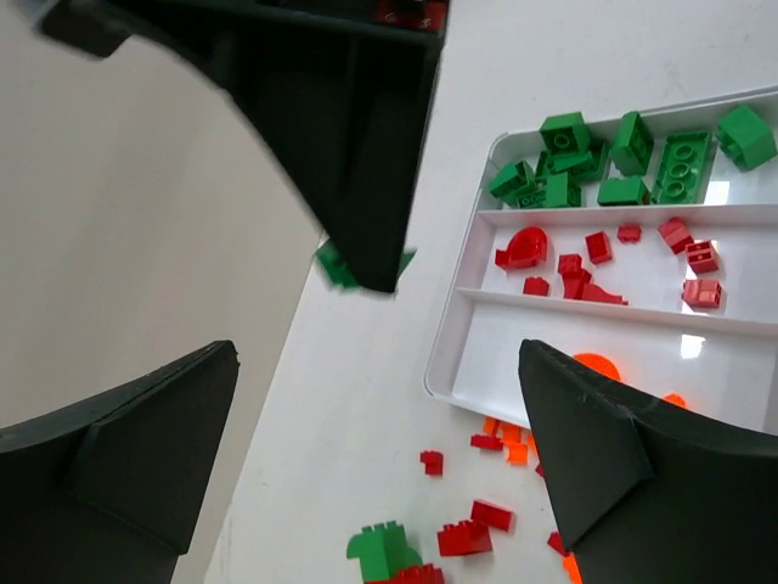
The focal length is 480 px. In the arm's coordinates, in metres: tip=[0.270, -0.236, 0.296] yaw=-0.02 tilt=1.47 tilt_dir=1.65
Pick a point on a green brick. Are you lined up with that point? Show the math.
Green brick: at (685, 164)
Spot straight below the gripper: (661, 471)
Error right in the picture: about 0.084 m
Error up in the picture: about 0.215 m
Picture right, in the arm's axes = (cos(yaw), sin(yaw)) = (cos(-0.02), sin(-0.02)) = (1.000, -0.020)
Picture up, in the arm's axes = (-sin(yaw), cos(yaw)) = (0.020, 1.000)
Move = error right * picture right + error up * picture up = 0.084 * (1.000, -0.020) + 0.215 * (0.020, 1.000) = (0.088, 0.213) m
Goal = tip + move = (0.270, -0.236) + (0.088, 0.213) = (0.358, -0.023) m
Length of the move = sqrt(0.088^2 + 0.213^2) = 0.230 m
Lined up (within 0.02 m)? 0.230 >= 0.02, so no
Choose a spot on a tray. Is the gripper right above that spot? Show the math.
Tray: at (714, 358)
Spot straight below the gripper: (661, 471)
Error right in the picture: about 0.054 m
Error up in the picture: about 0.066 m
Picture right, in the arm's axes = (cos(yaw), sin(yaw)) = (cos(-0.02), sin(-0.02)) = (1.000, -0.020)
Picture up, in the arm's axes = (-sin(yaw), cos(yaw)) = (0.020, 1.000)
Move = error right * picture right + error up * picture up = 0.054 * (1.000, -0.020) + 0.066 * (0.020, 1.000) = (0.055, 0.065) m
Goal = tip + move = (0.270, -0.236) + (0.055, 0.065) = (0.325, -0.171) m
Length of the move = sqrt(0.055^2 + 0.065^2) = 0.085 m
Lined up (within 0.02 m)? 0.085 >= 0.02, so no
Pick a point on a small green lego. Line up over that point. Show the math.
Small green lego: at (616, 191)
Spot straight below the gripper: (661, 471)
Error right in the picture: about 0.036 m (measured parallel to the ground, though from here the point appears left of the landing spot)
Error up in the picture: about 0.203 m
Picture right, in the arm's axes = (cos(yaw), sin(yaw)) = (cos(-0.02), sin(-0.02)) = (1.000, -0.020)
Picture up, in the arm's axes = (-sin(yaw), cos(yaw)) = (0.020, 1.000)
Move = error right * picture right + error up * picture up = 0.036 * (1.000, -0.020) + 0.203 * (0.020, 1.000) = (0.040, 0.202) m
Goal = tip + move = (0.270, -0.236) + (0.040, 0.202) = (0.310, -0.034) m
Length of the move = sqrt(0.040^2 + 0.202^2) = 0.206 m
Already lined up (within 0.02 m)? 0.206 >= 0.02, so no
